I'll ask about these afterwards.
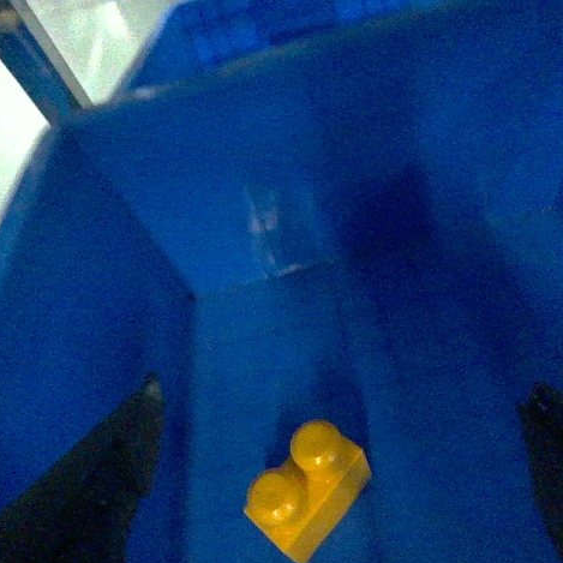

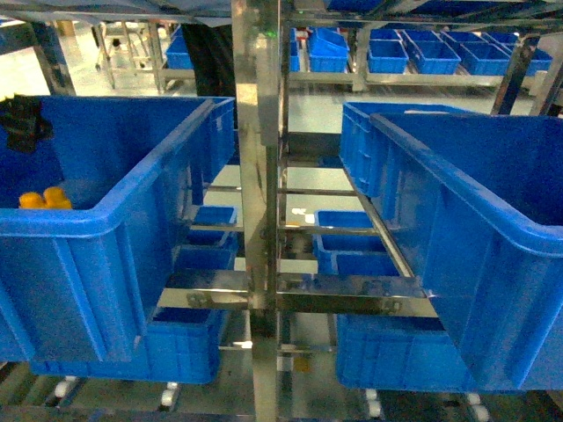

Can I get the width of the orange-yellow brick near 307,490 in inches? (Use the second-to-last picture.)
2.5 inches
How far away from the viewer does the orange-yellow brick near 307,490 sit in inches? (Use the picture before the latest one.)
9.6 inches
